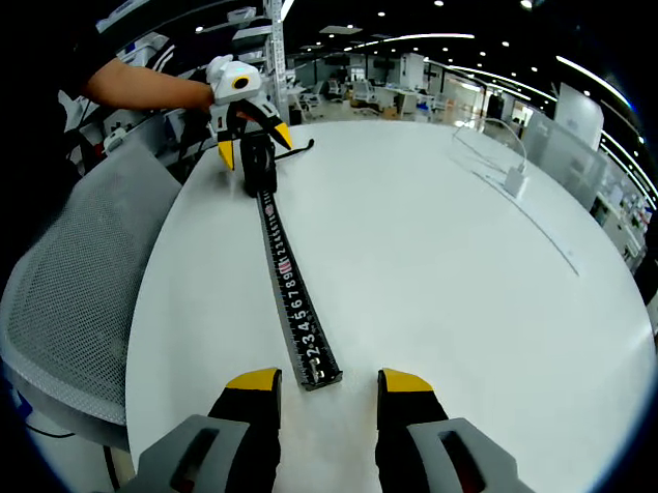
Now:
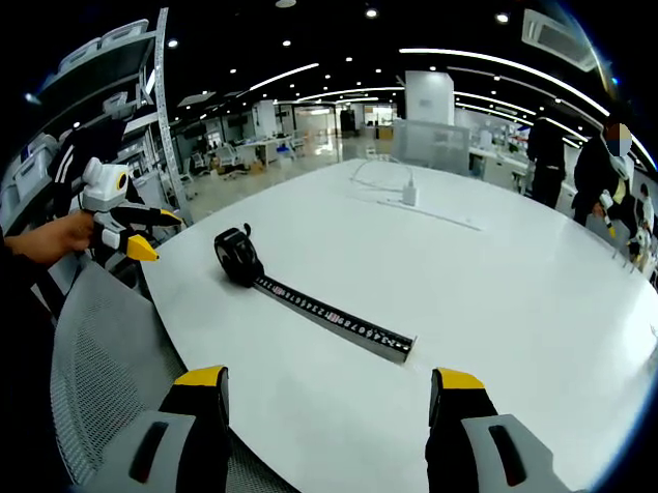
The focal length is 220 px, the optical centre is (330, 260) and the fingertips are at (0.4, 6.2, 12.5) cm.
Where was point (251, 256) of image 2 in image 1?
[263, 162]
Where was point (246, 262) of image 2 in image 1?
[255, 168]
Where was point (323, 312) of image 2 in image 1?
[282, 254]
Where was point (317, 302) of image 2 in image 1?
[285, 240]
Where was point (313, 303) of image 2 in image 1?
[282, 239]
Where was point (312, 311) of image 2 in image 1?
[274, 246]
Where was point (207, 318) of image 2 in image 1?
[199, 213]
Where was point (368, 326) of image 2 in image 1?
[306, 305]
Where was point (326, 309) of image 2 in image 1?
[287, 253]
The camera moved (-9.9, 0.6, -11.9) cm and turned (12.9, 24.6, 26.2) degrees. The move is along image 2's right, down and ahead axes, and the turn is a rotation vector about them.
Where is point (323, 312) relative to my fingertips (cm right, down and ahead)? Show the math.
In image 1: (282, 254)
Lens distortion: small
With the camera's turn undone = (282, 254) rotated by (-12.9, -24.6, -26.2) degrees = (180, 361)
Shift in x = 180 − 323 = -143 px
Pixels from centre = 180 − 330 = -150 px
Depth = (focal length × move right − pixels from centre × move ahead) ÷ shift = (220 × (-9.9) − (-150) × (-11.9)) ÷ (-143) = (-2178 − 1785) ÷ (-143) = -3963 ÷ (-143) = 27.7 cm
Right of the camera ≈ -0.9 cm
Down from the camera ≈ 6.7 cm
Offset = (right, down, depth) − fingertips = (-0.9, 6.7, 27.7) − (0.4, 6.2, 12.5) = (-1.3, 0.5, 15.2) cm
Between the fingers? no
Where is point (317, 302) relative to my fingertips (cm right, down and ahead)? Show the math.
In image 1: (285, 240)
Lens distortion: small
With the camera's turn undone = (285, 240) rotated by (-12.9, -24.6, -26.2) degrees = (178, 342)
Shift in x = 178 − 317 = -139 px
Pixels from centre = 178 − 330 = -152 px
Depth = (focal length × move right − pixels from centre × move ahead) ÷ shift = (220 × (-9.9) − (-152) × (-11.9)) ÷ (-139) = (-2178 − 1808.8) ÷ (-139) = -3986.8 ÷ (-139) = 28.7 cm
Right of the camera = (x − centre x) × depth ÷ focal length = (317 − 330) × 28.7 ÷ 220 = -1.7 cm
Down from the camera = (y − centre y) × depth ÷ focal length = (302 − 260) × 28.7 ÷ 220 = 5.5 cm
Offset = (right, down, depth) − fingertips = (-1.7, 5.5, 28.7) − (0.4, 6.2, 12.5) = (-2.1, -0.7, 16.2) cm
Between the fingers? no
